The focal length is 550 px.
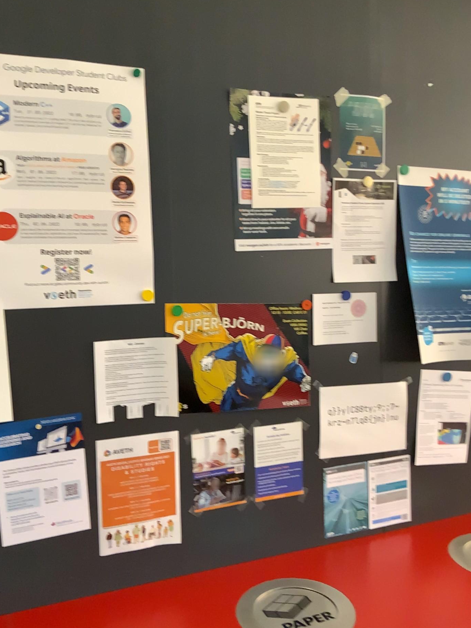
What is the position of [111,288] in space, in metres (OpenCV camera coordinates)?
(-0.31, -0.06, 1.36)

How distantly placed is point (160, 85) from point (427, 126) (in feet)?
2.69

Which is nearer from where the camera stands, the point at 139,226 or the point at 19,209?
the point at 19,209

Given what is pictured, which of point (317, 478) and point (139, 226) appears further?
point (317, 478)

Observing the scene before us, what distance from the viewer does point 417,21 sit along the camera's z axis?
1.62 metres

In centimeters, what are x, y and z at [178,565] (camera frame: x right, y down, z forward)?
(-15, 67, 146)

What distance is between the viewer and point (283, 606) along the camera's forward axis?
131 cm

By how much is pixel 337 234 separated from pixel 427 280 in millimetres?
338

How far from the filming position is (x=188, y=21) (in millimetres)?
1387

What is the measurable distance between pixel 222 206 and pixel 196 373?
0.45 meters

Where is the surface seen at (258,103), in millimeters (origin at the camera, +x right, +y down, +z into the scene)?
(61, -563, 1462)

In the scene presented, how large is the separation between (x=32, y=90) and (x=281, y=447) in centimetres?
111

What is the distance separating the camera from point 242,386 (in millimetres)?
1495

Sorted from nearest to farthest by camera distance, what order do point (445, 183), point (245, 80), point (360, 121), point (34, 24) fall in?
point (34, 24), point (245, 80), point (360, 121), point (445, 183)

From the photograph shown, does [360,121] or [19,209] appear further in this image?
[360,121]

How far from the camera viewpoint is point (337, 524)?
1.63 meters

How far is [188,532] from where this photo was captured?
147cm

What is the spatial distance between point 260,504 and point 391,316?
0.67 m

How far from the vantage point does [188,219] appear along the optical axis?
4.66ft

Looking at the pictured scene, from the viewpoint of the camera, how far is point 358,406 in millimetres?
1626

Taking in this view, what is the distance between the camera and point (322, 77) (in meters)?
1.52

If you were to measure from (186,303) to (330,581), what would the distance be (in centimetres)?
81

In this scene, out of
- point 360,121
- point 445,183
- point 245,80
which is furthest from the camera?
point 445,183
